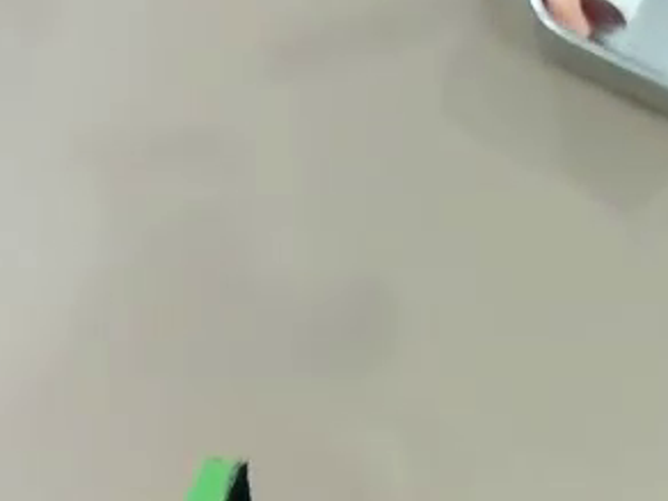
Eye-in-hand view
> How far apart are pixel (30, 142) and pixel (344, 204) in real space, point to point? [inches] Leave out the unit.
7.3
> Estimate the camera's range to pixel (584, 309). [inches] Leave out the unit.
15.2
> what's the real distance pixel (44, 72) to pixel (358, 401)
[inches] Leave out the unit.
10.2
> Is pixel (358, 401) more distant from the camera than 9 in? Reply YES or NO.
YES
> What's the z-distance of pixel (653, 218) from the camera? [inches] Leave out the unit.
15.3
> Next, the distance between pixel (653, 218) and pixel (584, 309). [inches] Leave out the unit.
2.3
